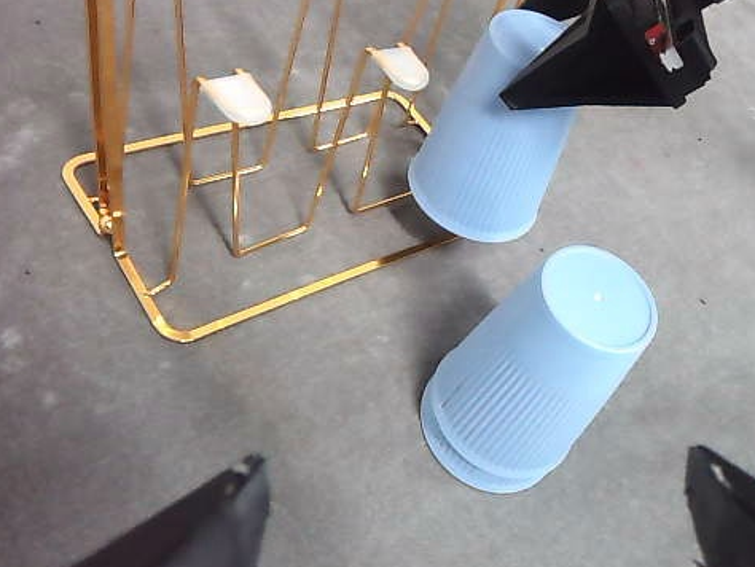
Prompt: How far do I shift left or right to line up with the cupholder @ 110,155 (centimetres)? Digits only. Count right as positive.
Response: -17.7

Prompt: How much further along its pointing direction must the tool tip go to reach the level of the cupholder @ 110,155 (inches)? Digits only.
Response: 9.6

